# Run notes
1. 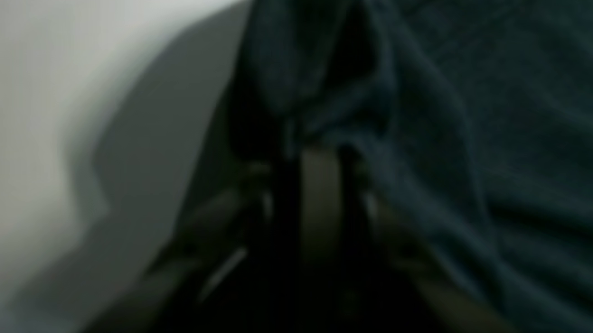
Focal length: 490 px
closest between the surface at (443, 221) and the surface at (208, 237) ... The surface at (208, 237)
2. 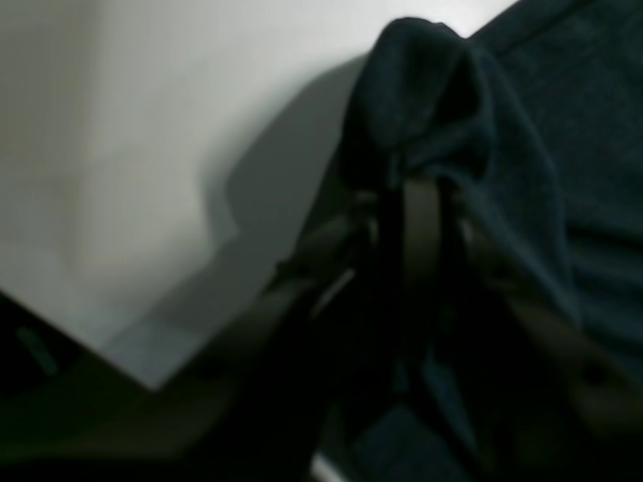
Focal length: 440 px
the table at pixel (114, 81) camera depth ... 13.6 centimeters
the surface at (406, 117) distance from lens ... 12.3 centimeters
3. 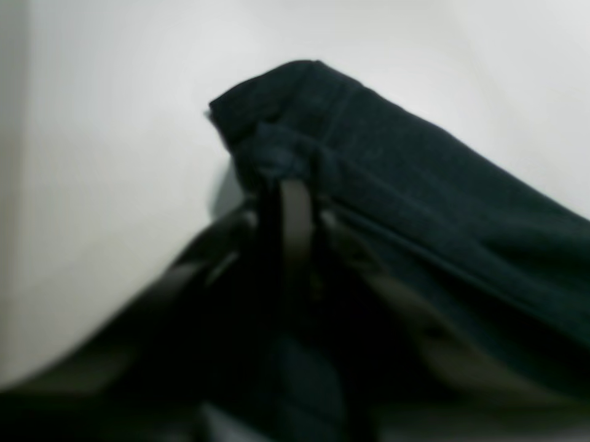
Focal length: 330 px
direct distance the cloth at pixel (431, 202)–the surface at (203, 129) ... 9.7 centimeters
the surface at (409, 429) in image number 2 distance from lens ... 13.9 centimeters
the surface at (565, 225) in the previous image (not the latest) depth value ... 15.7 centimeters
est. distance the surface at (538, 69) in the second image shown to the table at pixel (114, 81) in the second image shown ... 14.4 centimeters
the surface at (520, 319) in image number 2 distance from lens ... 6.5 centimeters
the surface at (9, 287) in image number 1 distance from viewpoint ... 12.3 centimeters
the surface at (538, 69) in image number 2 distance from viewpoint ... 15.9 centimeters
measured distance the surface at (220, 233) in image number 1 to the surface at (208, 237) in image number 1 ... 0.2 centimeters
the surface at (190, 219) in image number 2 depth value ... 14.1 centimeters
